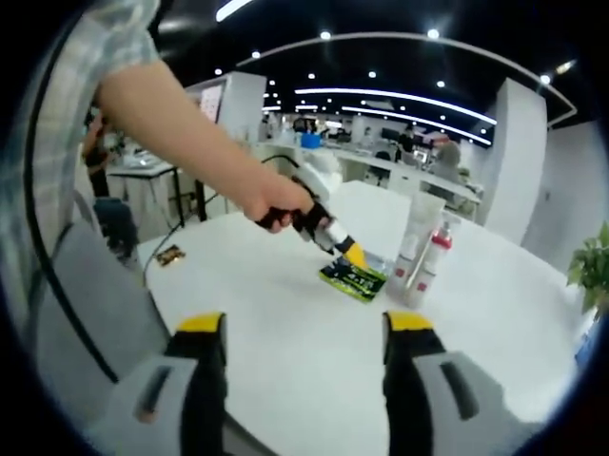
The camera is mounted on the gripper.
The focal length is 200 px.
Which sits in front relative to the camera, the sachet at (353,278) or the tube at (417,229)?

The tube.

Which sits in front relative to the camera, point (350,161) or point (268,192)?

Point (268,192).

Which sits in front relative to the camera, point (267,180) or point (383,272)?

Point (267,180).

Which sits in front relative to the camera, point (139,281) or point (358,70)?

Point (139,281).

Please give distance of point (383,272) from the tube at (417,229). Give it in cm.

13.3 centimeters.

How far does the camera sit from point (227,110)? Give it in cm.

371.2 centimeters.

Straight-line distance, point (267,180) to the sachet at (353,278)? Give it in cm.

24.0 centimeters.

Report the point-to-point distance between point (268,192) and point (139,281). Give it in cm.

30.8 centimeters.

